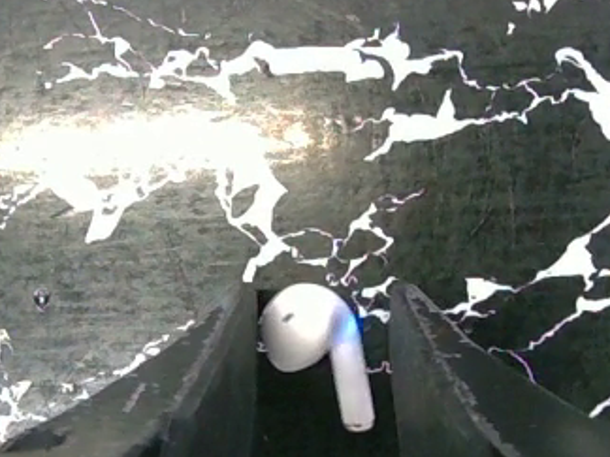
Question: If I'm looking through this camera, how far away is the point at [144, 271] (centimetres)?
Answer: 15.7 centimetres

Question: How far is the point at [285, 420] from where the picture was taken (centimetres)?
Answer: 15.4 centimetres

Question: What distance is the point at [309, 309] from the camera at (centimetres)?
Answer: 15.1 centimetres

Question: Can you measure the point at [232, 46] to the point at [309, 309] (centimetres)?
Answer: 5.9 centimetres

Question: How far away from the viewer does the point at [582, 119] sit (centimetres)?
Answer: 15.3 centimetres

